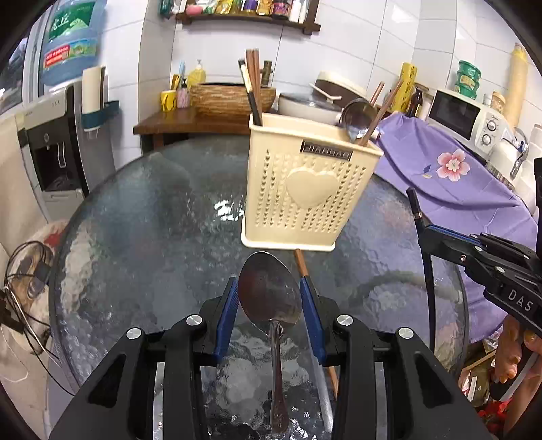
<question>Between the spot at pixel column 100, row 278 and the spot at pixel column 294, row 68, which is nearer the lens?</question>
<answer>The spot at pixel column 100, row 278</answer>
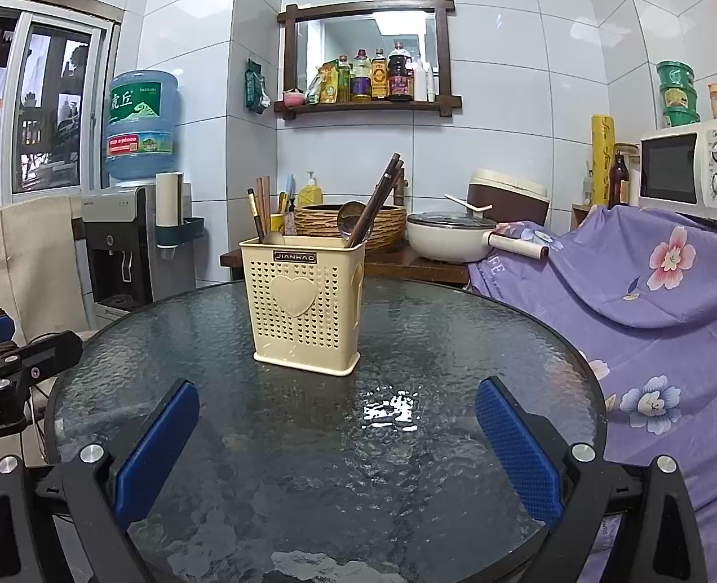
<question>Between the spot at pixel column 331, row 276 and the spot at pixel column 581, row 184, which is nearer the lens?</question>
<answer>The spot at pixel column 331, row 276</answer>
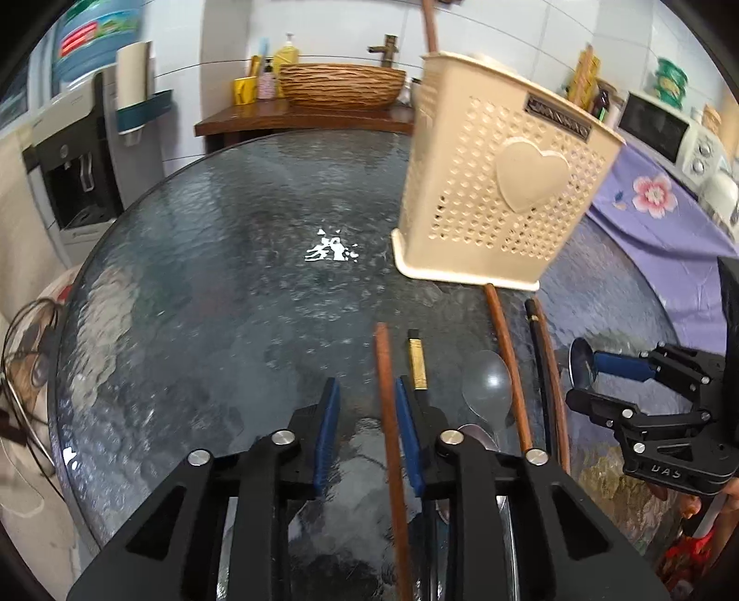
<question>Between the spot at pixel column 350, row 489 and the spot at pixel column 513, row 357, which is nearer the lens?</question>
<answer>The spot at pixel column 350, row 489</answer>
